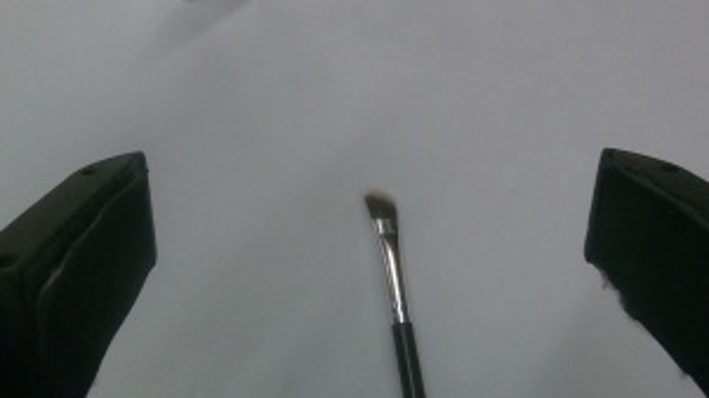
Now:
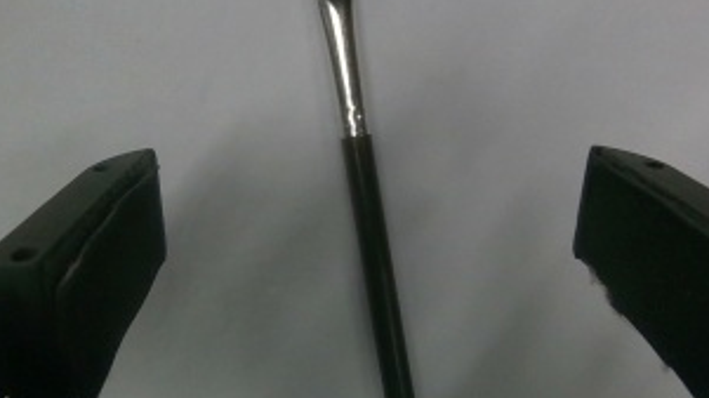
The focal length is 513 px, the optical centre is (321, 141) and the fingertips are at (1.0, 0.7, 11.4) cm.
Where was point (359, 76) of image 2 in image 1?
[404, 286]
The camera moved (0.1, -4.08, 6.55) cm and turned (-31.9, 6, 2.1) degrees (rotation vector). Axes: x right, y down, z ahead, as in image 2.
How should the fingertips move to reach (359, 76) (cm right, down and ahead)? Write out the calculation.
In image 1: (404, 286)
Lens distortion: small
Without the rotation = (404, 286) rotated by (31.9, -6, -2.1) degrees = (348, -10)
Shift in y = -10 − 76 = -86 px
Pixels from centre = -10 − 141 = -151 px
Depth = (focal length × move down − pixels from centre × move ahead) ÷ shift = (513 × (-4.08) − (-151) × 6.55) ÷ (-86) = (-2093.04 − (-989.05)) ÷ (-86) = -1103.99 ÷ (-86) = 12.8 cm
Right of the camera = (x − centre x) × depth ÷ focal length = (359 − 321) × 12.8 ÷ 513 = 0.9 cm
Down from the camera = (y − centre y) × depth ÷ focal length = (76 − 141) × 12.8 ÷ 513 = -1.6 cm
From the fingertips = (right, down, depth) − fingertips = (0.9, -1.6, 12.8) − (1.0, 0.7, 11.4) = (-0.1, -2.3, 1.4) cm
Would closing now pinch that exact spot? no
